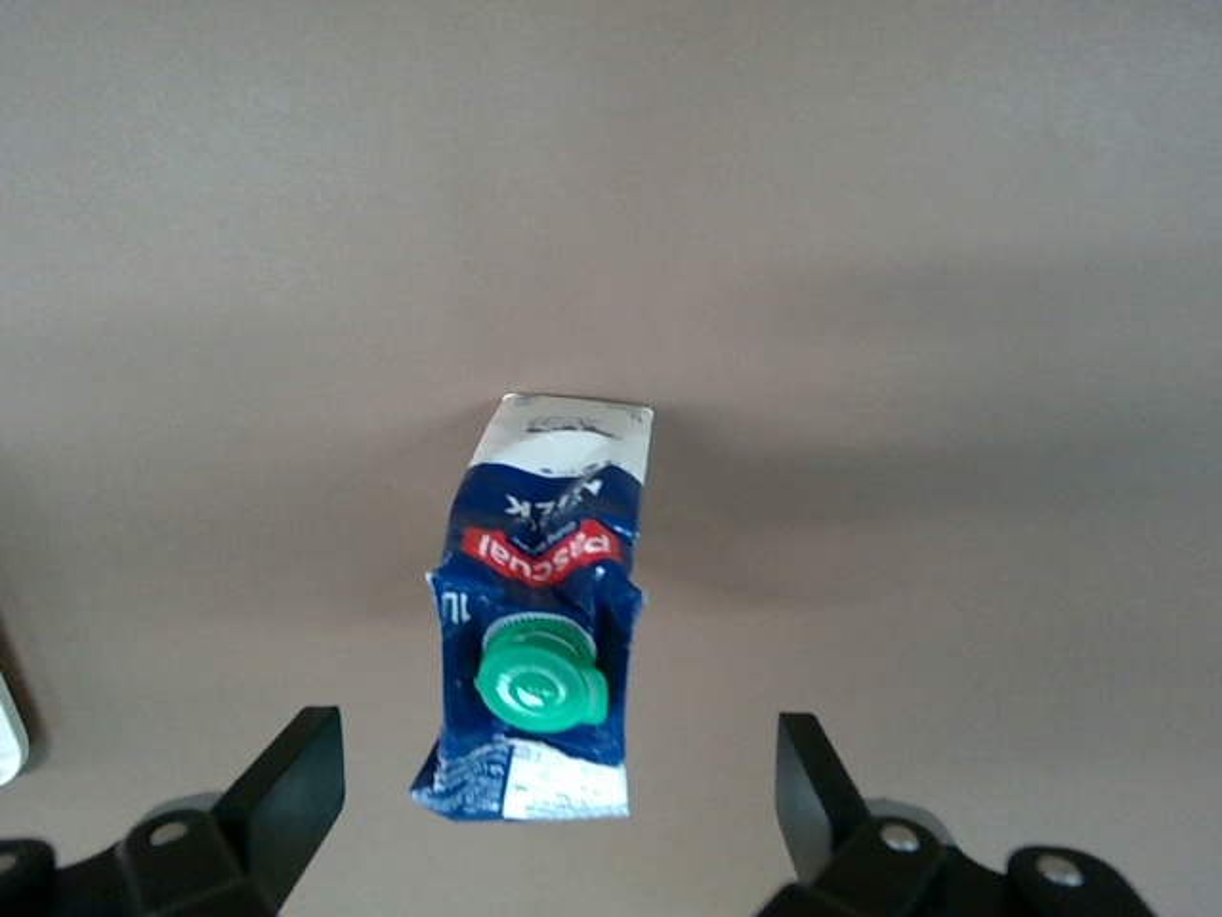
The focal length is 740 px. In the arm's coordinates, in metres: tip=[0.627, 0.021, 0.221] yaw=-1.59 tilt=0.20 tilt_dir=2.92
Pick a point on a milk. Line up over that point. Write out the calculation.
Milk: at (547, 631)
Going straight down, the gripper lands at: (575, 668)
Gap right in the picture ~ -0.008 m
Gap up in the picture ~ 0.006 m
Picture right, in the arm's axes = (cos(yaw), sin(yaw)) = (cos(-1.59), sin(-1.59)) = (-0.019, -1.000)
Picture up, in the arm's axes = (-sin(yaw), cos(yaw)) = (1.000, -0.019)
Move = gap right * picture right + gap up * picture up = -0.008 * (-0.019, -1.000) + 0.006 * (1.000, -0.019) = (0.006, 0.008) m
Target = tip + move = (0.627, 0.021) + (0.006, 0.008) = (0.633, 0.029) m
Distance to move = sqrt(0.006**2 + 0.008**2) = 0.010 m
Lined up before the move (within 0.02 m)? 0.010 < 0.02, so yes
